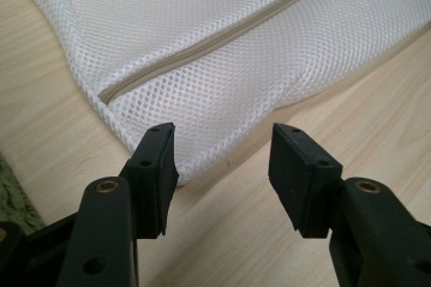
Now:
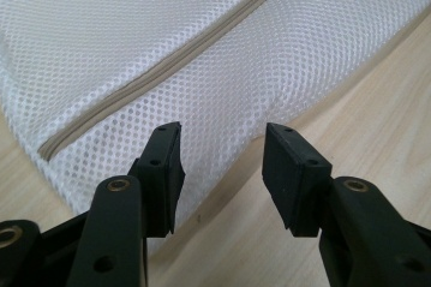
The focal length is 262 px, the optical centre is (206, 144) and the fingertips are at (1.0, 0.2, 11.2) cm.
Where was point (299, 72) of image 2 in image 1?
[320, 57]
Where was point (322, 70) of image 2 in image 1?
[338, 59]
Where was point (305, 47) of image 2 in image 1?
[325, 39]
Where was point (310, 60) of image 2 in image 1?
[329, 50]
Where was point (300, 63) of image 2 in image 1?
[321, 50]
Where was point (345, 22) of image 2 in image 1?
[358, 25]
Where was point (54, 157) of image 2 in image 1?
[113, 101]
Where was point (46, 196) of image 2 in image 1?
[101, 133]
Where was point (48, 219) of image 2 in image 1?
[102, 151]
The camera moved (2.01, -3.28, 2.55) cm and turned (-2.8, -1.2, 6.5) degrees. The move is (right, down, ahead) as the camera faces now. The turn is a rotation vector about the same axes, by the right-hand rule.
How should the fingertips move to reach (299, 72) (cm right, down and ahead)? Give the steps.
In image 1: (320, 57)
Lens distortion: small
With the camera's turn undone = (320, 57) rotated by (2.8, 1.2, -6.5) degrees = (317, 29)
Shift in y = 29 - 72 = -43 px
Pixels from centre = 29 - 144 = -115 px
Depth = (focal length * move down - pixels from centre * move ahead) / shift = (262 * (-3.28) - (-115) * 2.55) / (-43) = (-859.36 - (-293.25)) / (-43) = -566.11 / (-43) = 13.2 cm
Right of the camera = (x - centre x) * depth / focal length = (299 - 206) * 13.2 / 262 = 4.7 cm
Down from the camera = (y - centre y) * depth / focal length = (72 - 144) * 13.2 / 262 = -3.6 cm
From the fingertips = (right, down, depth) - fingertips = (4.7, -3.6, 13.2) - (1.0, 0.2, 11.2) = (3.7, -3.8, 2.0) cm
Would closing now pinch that exact spot? no
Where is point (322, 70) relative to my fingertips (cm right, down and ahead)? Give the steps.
In image 1: (338, 59)
Lens distortion: small
With the camera's turn undone = (338, 59) rotated by (2.8, 1.2, -6.5) degrees = (336, 28)
Shift in y = 28 - 70 = -42 px
Pixels from centre = 28 - 144 = -116 px
Depth = (focal length * move down - pixels from centre * move ahead) / shift = (262 * (-3.28) - (-116) * 2.55) / (-42) = (-859.36 - (-295.8)) / (-42) = -563.56 / (-42) = 13.4 cm
Right of the camera = (x - centre x) * depth / focal length = (322 - 206) * 13.4 / 262 = 5.9 cm
Down from the camera = (y - centre y) * depth / focal length = (70 - 144) * 13.4 / 262 = -3.8 cm
From the fingertips = (right, down, depth) - fingertips = (5.9, -3.8, 13.4) - (1.0, 0.2, 11.2) = (4.9, -4.0, 2.2) cm
Would closing now pinch that exact spot? no
